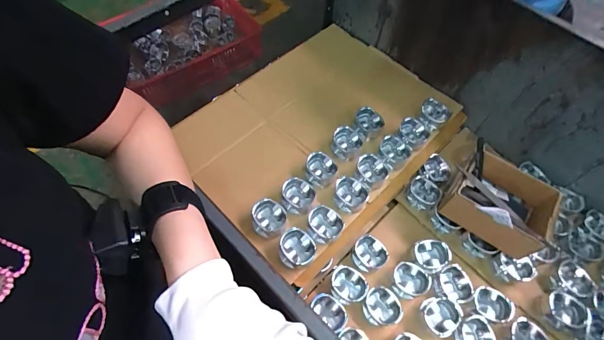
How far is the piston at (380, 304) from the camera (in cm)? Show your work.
Edges: (362, 308), (402, 308)
Actual size ≈ 8.4 cm
Size in the image = 402 − 362 = 40 px
Focal length ≈ 340 px
Distance = focal length × actual size / size in the image = 340 × 8.4 / 40 = 71.4 cm
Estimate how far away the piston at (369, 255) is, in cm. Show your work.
Edges: (358, 239), (380, 267)
Actual size ≈ 8.2 cm
Size in the image = √((380 − 358)² + (267 − 239)²) = 36 px
Distance = focal length × actual size / size in the image = 340 × 8.2 / 36 = 77.4 cm
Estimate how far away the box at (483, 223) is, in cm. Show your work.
Edges: (453, 177), (552, 234)
Actual size ≈ 25.2 cm
Size in the image = √((552 − 453)² + (234 − 177)²) = 114 px
Distance = focal length × actual size / size in the image = 340 × 25.2 / 114 = 75.2 cm
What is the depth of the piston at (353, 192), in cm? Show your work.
Edges: (351, 177), (351, 213)
Actual size ≈ 8.2 cm
Size in the image = 213 − 177 = 36 px
Distance = focal length × actual size / size in the image = 340 × 8.2 / 36 = 77.4 cm
